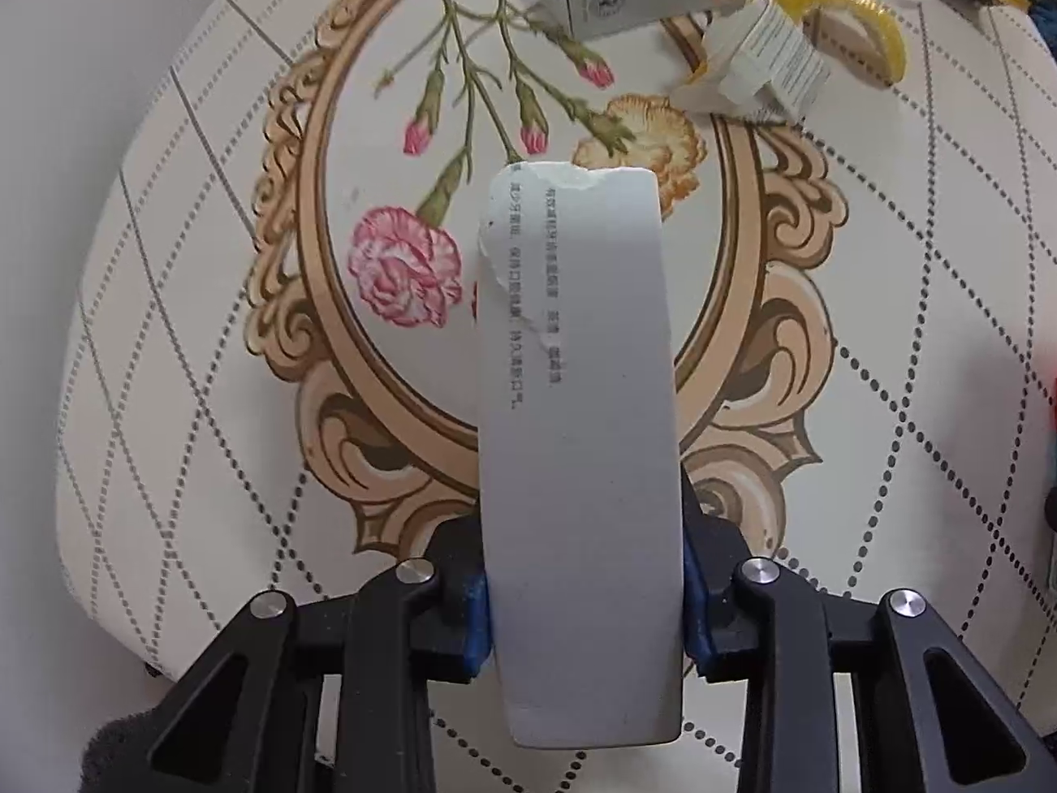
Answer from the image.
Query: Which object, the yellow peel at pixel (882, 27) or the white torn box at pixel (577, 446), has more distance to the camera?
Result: The yellow peel.
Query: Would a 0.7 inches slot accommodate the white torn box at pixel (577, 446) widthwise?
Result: Nope.
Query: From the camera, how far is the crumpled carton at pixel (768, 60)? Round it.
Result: 6 inches.
